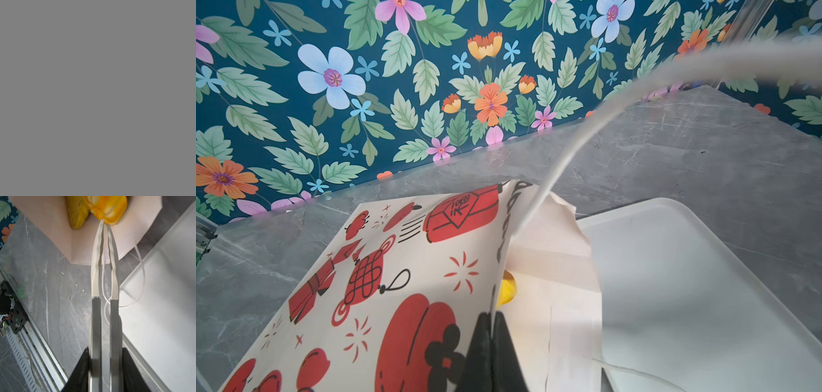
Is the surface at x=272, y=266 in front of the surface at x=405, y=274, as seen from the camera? No.
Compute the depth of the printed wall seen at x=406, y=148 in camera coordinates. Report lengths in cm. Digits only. 44.7
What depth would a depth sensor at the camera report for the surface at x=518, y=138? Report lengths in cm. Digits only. 52.1
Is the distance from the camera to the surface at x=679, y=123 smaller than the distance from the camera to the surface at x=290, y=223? No.
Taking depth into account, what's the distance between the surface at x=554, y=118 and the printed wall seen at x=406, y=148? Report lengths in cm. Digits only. 34.0
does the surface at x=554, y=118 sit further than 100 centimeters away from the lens No.
